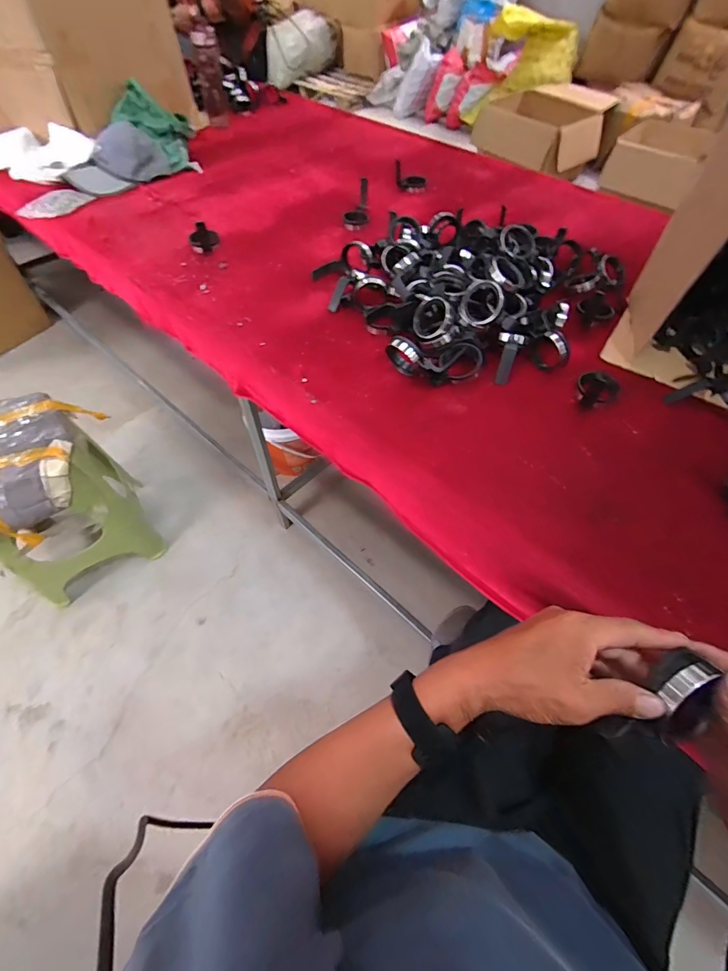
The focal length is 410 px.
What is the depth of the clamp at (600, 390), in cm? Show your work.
Edge pixels: (575, 390), (620, 390)
Real size ≈ 7.1 cm
Size in pixels = 620 - 575 = 45 px
Depth = focal length * real size / size in pixels = 410 * 7.1 / 45 = 64.7 cm
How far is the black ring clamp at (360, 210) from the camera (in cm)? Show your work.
Edge pixels: (361, 178), (361, 228)
Real size ≈ 11.6 cm
Size in pixels = 228 - 178 = 50 px
Depth = focal length * real size / size in pixels = 410 * 11.6 / 50 = 95.1 cm
